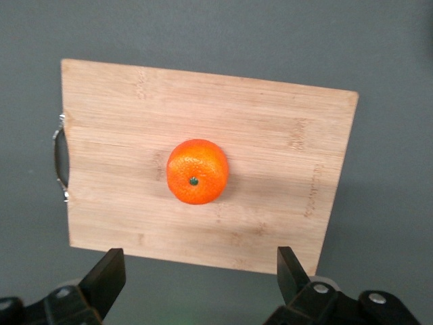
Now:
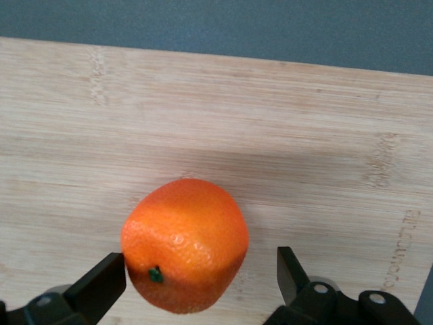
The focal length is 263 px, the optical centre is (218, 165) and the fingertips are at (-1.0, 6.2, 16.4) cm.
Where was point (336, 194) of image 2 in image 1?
[274, 153]
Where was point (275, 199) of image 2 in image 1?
[239, 156]
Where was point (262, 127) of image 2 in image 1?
[231, 113]
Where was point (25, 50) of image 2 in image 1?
[102, 68]
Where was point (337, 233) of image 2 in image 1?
[276, 178]
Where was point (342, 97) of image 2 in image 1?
[274, 97]
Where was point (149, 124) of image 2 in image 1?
[167, 110]
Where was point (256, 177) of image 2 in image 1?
[228, 142]
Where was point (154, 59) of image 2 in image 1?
[172, 75]
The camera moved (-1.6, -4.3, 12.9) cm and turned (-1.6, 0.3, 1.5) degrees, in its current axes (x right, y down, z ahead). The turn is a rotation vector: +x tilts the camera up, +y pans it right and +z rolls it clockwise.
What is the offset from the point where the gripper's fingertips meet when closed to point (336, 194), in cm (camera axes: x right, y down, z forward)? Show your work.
Match in image 1: (274, 153)
Lens distortion: small
Without the rotation = (274, 153) rotated by (1.6, -0.3, -1.5) degrees = (272, 144)
Parallax in x = 272 − 336 = -64 px
Pixels from centre = 272 − 218 = 54 px
Depth = (focal length × move right − pixels from centre × move ahead) ÷ parallax = (263 × (-1.6) − 54 × 12.9) ÷ (-64) = (-420.8 − 696.6) ÷ (-64) = -1117.4 ÷ (-64) = 17.5 cm
Right of the camera = (x − centre x) × depth ÷ focal length = (336 − 218) × 17.5 ÷ 263 = 7.9 cm
Down from the camera = (y − centre y) × depth ÷ focal length = (194 − 165) × 17.5 ÷ 263 = 1.9 cm
Offset = (right, down, depth) − fingertips = (7.9, 1.9, 17.5) − (-1.0, 6.2, 16.4) = (8.9, -4.3, 1.1) cm
Between the fingers? no
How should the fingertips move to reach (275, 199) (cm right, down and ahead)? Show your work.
Match in image 1: (239, 156)
Lens distortion: small
Without the rotation = (239, 156) rotated by (1.6, -0.3, -1.5) degrees = (237, 148)
Parallax in y = 148 − 199 = -51 px
Pixels from centre = 148 − 165 = -17 px
Depth = (focal length × move down − pixels from centre × move ahead) ÷ parallax = (263 × (-4.3) − (-17) × 12.9) ÷ (-51) = (-1130.9 − (-219.3)) ÷ (-51) = -911.6 ÷ (-51) = 17.9 cm
Right of the camera = (x − centre x) × depth ÷ focal length = (275 − 218) × 17.9 ÷ 263 = 3.9 cm
Down from the camera = (y − centre y) × depth ÷ focal length = (199 − 165) × 17.9 ÷ 263 = 2.3 cm
Offset = (right, down, depth) − fingertips = (3.9, 2.3, 17.9) − (-1.0, 6.2, 16.4) = (4.9, -3.9, 1.5) cm
Between the fingers? no
